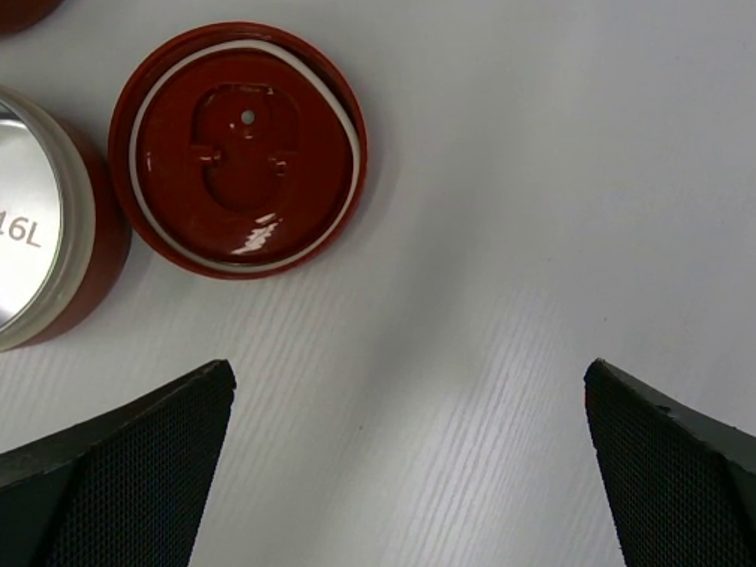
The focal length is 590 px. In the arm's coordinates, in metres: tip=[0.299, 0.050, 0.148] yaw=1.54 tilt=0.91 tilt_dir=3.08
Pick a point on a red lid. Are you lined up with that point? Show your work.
Red lid: pixel (237, 132)
Spot straight below the gripper: (399, 342)
Gap right in the picture ≈ -0.076 m
Gap up in the picture ≈ 0.099 m
Picture right, in the arm's axes = (cos(yaw), sin(yaw)) = (cos(1.54), sin(1.54)) = (0.031, 1.000)
Picture up, in the arm's axes = (-sin(yaw), cos(yaw)) = (-1.000, 0.031)
Move = gap right * picture right + gap up * picture up = -0.076 * (0.031, 1.000) + 0.099 * (-1.000, 0.031) = (-0.101, -0.073) m
Target = tip + move = (0.299, 0.050) + (-0.101, -0.073) = (0.198, -0.023) m
Length of the move = sqrt((-0.101)^2 + (-0.073)^2) = 0.125 m
Lined up (within 0.02 m)? 0.125 >= 0.02, so no
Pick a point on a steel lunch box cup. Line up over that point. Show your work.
Steel lunch box cup: pixel (35, 237)
Spot straight below the gripper: (399, 342)
Gap right in the picture ≈ -0.171 m
Gap up in the picture ≈ 0.050 m
Picture right, in the arm's axes = (cos(yaw), sin(yaw)) = (cos(1.54), sin(1.54)) = (0.031, 1.000)
Picture up, in the arm's axes = (-sin(yaw), cos(yaw)) = (-1.000, 0.031)
Move = gap right * picture right + gap up * picture up = -0.171 * (0.031, 1.000) + 0.050 * (-1.000, 0.031) = (-0.055, -0.169) m
Target = tip + move = (0.299, 0.050) + (-0.055, -0.169) = (0.244, -0.119) m
Length of the move = sqrt((-0.055)^2 + (-0.169)^2) = 0.178 m
Lined up before moving (within 0.02 m)? 0.178 >= 0.02, so no
